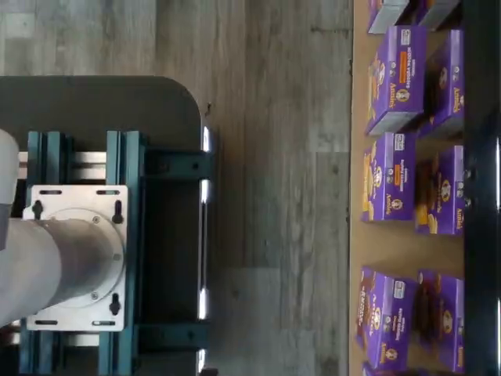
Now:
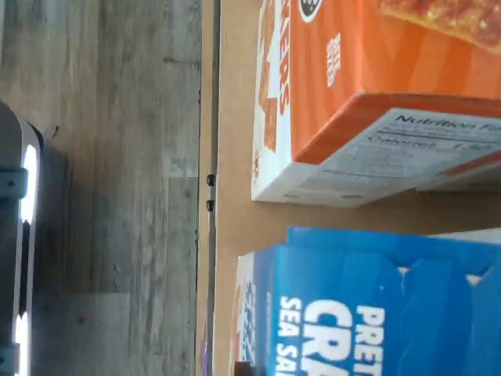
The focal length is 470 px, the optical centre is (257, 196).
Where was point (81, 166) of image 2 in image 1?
[231, 143]
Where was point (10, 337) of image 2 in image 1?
[196, 312]
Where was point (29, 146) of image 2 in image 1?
[205, 129]
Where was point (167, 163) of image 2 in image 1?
[315, 138]
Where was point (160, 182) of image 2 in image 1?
[308, 158]
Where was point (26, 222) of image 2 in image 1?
[203, 201]
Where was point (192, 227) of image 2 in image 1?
[341, 204]
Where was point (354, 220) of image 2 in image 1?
out of view
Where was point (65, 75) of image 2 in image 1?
[215, 52]
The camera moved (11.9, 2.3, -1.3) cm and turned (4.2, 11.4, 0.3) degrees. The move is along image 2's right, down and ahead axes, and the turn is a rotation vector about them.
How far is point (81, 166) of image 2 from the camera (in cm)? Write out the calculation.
Same point in image 1: (231, 143)
Lens distortion: small
Without the rotation = (231, 143) rotated by (-4.2, -11.4, -0.3) degrees = (135, 177)
Parallax in x = 135 - 81 = 54 px
Pixels from centre = 135 - 257 = -122 px
Depth = (focal length * move right - pixels from centre * move ahead) / parallax = (470 * 11.9 - (-122) * (-1.3)) / 54 = (5593 - 158.6) / 54 = 5434.4 / 54 = 100.6 cm
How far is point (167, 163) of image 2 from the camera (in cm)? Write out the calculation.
Same point in image 1: (315, 138)
Lens distortion: small
Without the rotation = (315, 138) rotated by (-4.2, -11.4, -0.3) degrees = (221, 173)
Parallax in x = 221 - 167 = 54 px
Pixels from centre = 221 - 257 = -36 px
Depth = (focal length * move right - pixels from centre * move ahead) / parallax = (470 * 11.9 - (-36) * (-1.3)) / 54 = (5593 - 46.8) / 54 = 5546.2 / 54 = 102.7 cm
